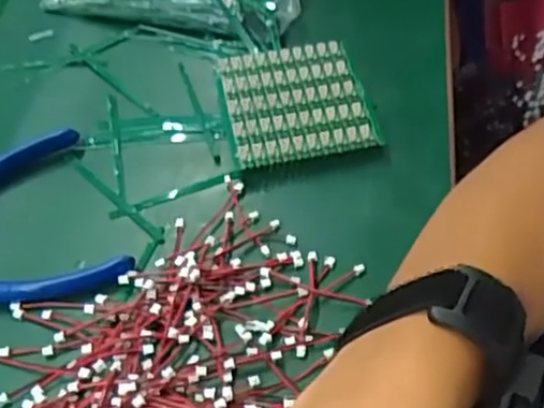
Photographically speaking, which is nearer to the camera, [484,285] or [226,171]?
[484,285]

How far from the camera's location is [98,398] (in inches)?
11.79

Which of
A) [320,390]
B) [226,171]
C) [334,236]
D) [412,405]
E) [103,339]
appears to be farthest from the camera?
[226,171]

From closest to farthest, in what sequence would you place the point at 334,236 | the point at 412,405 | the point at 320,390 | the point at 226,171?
the point at 412,405 < the point at 320,390 < the point at 334,236 < the point at 226,171

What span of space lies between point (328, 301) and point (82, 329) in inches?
4.51

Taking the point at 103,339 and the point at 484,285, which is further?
the point at 103,339

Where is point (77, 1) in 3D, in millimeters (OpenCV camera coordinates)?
(-128, -135, 496)

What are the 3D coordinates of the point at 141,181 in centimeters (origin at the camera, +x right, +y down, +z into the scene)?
(-7.0, -1.1, 39.0)

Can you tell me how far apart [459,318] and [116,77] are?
11.85 inches

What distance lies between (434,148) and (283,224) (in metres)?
0.099

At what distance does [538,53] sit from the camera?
76.3 centimetres

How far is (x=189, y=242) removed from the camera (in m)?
0.359

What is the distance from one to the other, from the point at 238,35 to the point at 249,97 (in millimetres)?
68

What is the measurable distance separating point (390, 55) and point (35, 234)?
0.779ft

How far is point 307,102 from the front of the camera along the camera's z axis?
0.403 m

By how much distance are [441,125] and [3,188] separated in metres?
0.244

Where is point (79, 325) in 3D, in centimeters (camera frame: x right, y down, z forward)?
(-8.8, 5.7, 33.0)

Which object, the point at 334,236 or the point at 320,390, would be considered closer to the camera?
the point at 320,390

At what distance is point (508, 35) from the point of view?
114.3 centimetres

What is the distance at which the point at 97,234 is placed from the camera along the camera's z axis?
1.218 feet

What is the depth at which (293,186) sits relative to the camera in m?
0.380

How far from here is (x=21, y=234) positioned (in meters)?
0.375

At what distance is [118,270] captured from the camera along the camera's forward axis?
0.341m
